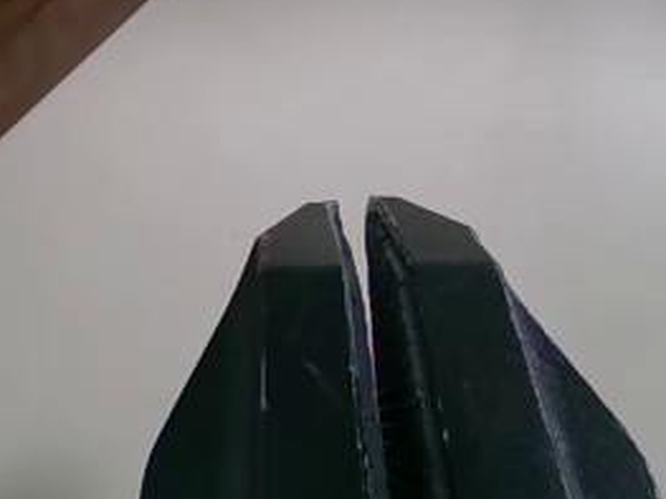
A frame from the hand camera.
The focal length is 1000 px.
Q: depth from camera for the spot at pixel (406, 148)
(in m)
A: The z-distance from the camera to the spot at pixel (406, 148) is 0.197 metres.
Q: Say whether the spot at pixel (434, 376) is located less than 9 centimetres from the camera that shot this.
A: Yes.
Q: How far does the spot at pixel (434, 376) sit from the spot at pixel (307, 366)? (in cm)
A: Measured point to point, the spot at pixel (307, 366) and the spot at pixel (434, 376) are 0.9 centimetres apart.
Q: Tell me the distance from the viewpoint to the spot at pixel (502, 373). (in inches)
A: The distance between the lens and the spot at pixel (502, 373) is 2.8 inches.
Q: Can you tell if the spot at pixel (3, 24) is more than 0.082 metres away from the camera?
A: Yes.
